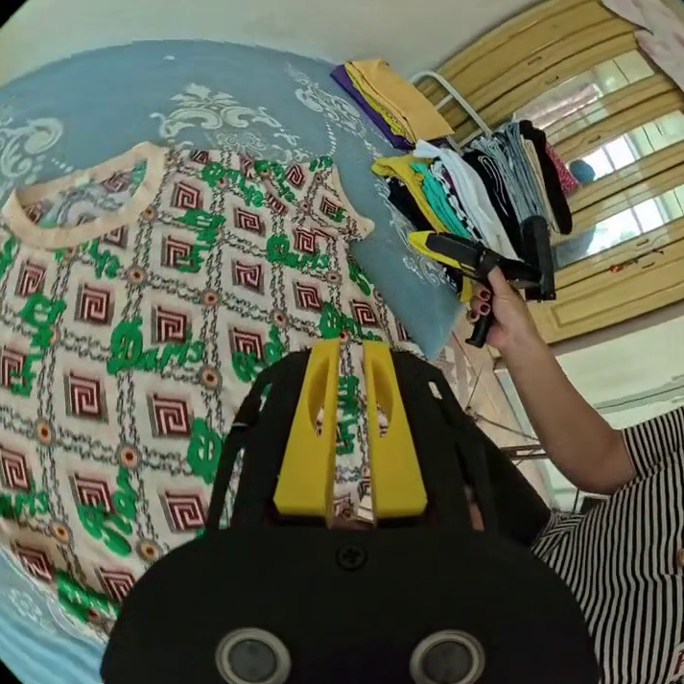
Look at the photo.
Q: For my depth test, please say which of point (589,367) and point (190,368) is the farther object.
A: point (589,367)
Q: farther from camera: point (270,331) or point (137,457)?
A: point (270,331)
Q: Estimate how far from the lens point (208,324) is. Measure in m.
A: 0.271
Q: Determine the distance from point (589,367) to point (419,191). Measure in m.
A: 2.148
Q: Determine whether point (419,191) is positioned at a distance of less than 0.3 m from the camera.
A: no
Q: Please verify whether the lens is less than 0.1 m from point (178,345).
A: no
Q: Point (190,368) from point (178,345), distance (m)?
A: 0.027
